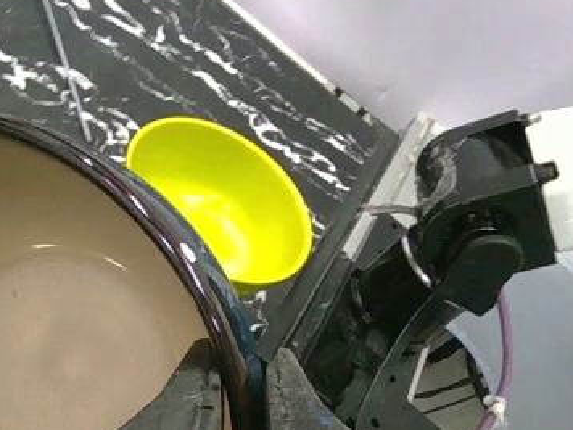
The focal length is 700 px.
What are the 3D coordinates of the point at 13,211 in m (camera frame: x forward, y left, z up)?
(0.145, 0.058, 0.001)

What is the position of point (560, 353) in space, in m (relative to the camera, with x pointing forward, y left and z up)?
(0.577, -0.227, -0.115)

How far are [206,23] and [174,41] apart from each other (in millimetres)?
55

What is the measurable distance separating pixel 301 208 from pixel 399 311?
0.303 ft

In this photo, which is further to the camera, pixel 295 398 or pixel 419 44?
pixel 419 44

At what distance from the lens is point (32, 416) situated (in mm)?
160

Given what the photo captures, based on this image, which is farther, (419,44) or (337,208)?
(419,44)

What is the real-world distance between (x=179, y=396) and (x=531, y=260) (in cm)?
32.3

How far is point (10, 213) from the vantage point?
14.5 centimetres

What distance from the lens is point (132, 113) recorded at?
464 millimetres

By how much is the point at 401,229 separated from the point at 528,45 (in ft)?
0.71

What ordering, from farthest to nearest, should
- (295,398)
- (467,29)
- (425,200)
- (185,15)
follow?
(467,29), (185,15), (425,200), (295,398)

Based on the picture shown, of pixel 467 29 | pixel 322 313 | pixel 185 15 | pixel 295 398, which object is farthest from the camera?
pixel 467 29

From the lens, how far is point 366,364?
1.381 ft

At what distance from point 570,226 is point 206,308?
30.3 centimetres

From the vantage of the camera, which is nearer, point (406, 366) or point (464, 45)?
point (406, 366)

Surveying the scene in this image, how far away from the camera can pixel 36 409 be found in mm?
160

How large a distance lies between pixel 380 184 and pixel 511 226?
209 millimetres

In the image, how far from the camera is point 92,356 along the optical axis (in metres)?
0.16

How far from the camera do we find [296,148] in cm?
54.9

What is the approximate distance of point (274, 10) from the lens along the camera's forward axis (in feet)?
2.25

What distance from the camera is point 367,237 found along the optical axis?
1.689 feet

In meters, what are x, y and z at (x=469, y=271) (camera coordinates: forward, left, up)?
(0.385, -0.100, -0.031)
